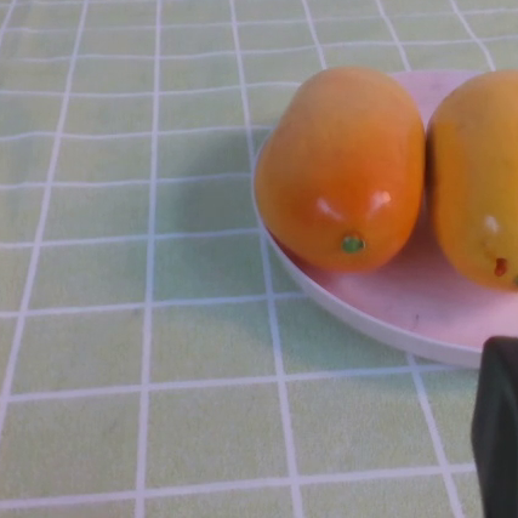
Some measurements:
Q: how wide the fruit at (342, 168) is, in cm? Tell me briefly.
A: The fruit at (342, 168) measures 6.5 cm across.
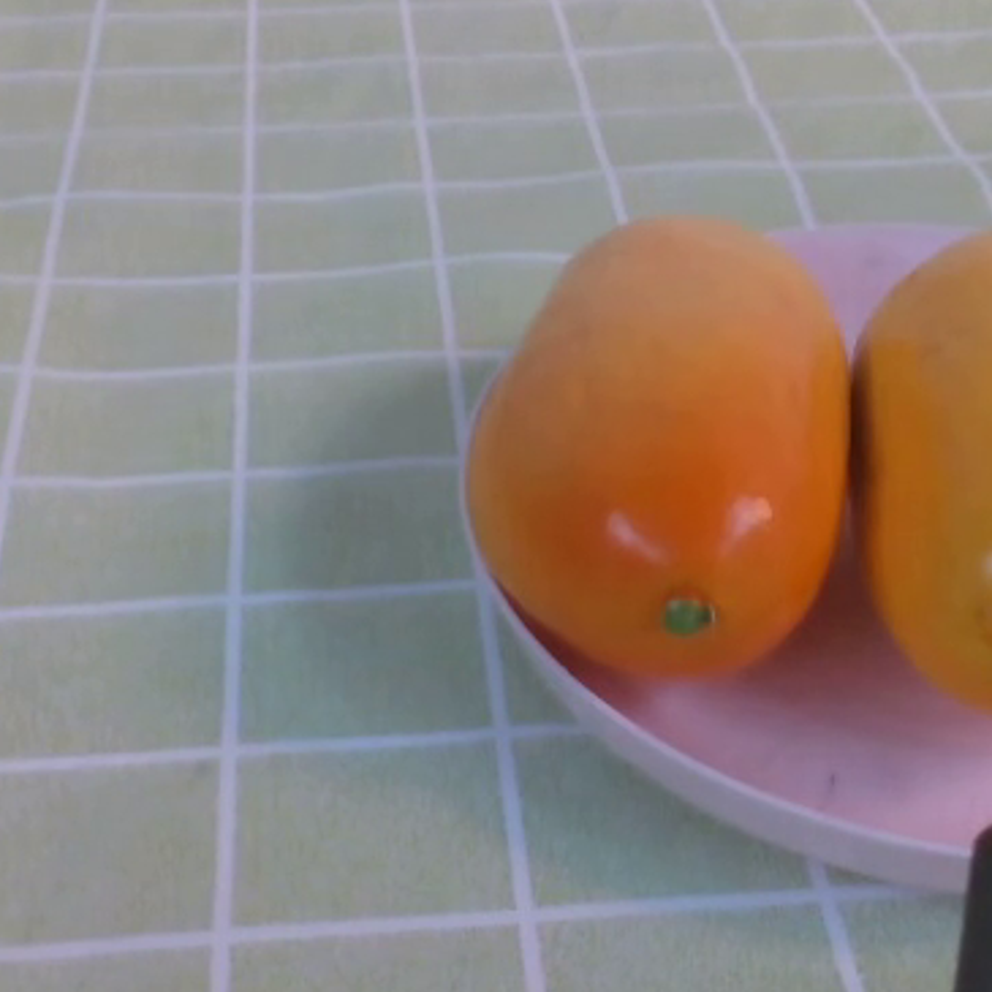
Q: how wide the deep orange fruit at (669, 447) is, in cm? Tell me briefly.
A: The deep orange fruit at (669, 447) measures 6.6 cm across.
